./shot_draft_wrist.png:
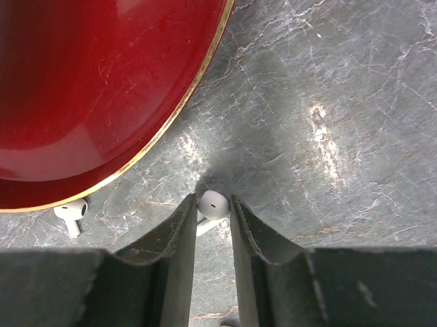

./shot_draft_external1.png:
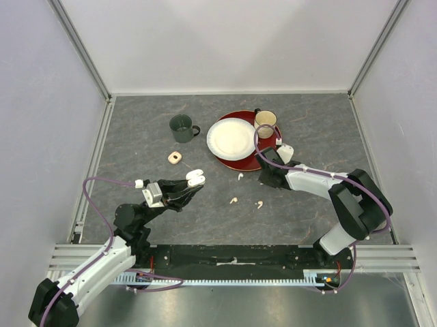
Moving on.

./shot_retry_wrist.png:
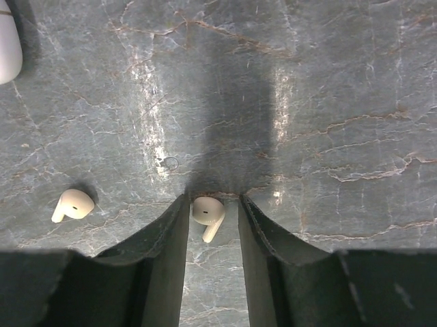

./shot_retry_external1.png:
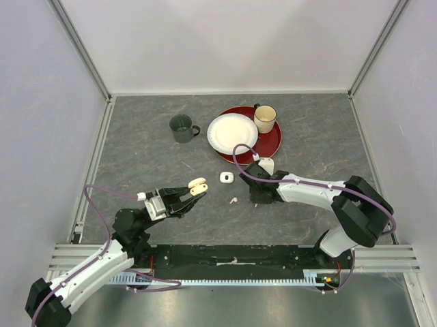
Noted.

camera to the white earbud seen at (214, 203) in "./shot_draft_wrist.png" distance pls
Approximately 14.8 centimetres.
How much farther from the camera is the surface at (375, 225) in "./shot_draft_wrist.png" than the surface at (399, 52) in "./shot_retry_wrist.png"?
2.4 centimetres.
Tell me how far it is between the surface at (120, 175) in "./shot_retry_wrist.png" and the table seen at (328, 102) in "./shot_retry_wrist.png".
Approximately 11.7 centimetres.
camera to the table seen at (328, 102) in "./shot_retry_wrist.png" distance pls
Approximately 12.8 centimetres.
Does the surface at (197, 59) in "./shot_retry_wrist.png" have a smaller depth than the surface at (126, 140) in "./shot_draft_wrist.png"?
Yes.
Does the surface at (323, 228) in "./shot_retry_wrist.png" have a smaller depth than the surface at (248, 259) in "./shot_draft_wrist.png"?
No.
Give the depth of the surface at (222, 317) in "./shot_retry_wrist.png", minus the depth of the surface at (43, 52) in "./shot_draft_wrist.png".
4.6 centimetres.
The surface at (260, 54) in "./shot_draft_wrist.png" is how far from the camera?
Approximately 12.9 centimetres.
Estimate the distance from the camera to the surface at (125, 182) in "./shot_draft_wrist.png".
Approximately 16.3 centimetres.
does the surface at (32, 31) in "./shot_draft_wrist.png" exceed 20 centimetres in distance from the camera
No.
